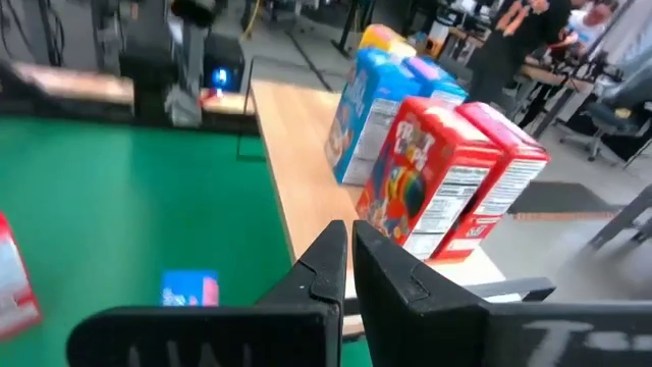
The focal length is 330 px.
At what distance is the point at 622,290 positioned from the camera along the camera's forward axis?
1.946 m

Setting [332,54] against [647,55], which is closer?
[647,55]

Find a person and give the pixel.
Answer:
[520,41]

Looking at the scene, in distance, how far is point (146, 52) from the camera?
49.5 centimetres

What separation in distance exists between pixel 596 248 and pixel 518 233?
65.1 cm

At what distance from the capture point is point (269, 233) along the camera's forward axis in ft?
1.530

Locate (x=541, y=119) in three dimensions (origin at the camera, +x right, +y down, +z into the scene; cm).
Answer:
(225.7, -65.4, 339.2)

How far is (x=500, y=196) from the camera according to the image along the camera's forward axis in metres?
0.254

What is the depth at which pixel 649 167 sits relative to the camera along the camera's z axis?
12.855 feet

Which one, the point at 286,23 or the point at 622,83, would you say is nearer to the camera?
the point at 622,83

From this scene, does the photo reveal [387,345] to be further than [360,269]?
No

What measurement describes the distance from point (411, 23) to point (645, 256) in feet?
12.715

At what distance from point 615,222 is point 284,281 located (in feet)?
9.613

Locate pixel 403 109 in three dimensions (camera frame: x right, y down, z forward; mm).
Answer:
(63, -57, 259)

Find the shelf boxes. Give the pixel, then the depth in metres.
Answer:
(447,178), 0.222 metres

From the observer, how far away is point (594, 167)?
11.670 ft

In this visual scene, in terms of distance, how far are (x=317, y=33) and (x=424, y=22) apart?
4.981 feet

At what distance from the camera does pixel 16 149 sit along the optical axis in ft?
1.498

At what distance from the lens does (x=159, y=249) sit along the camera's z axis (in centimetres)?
39.6
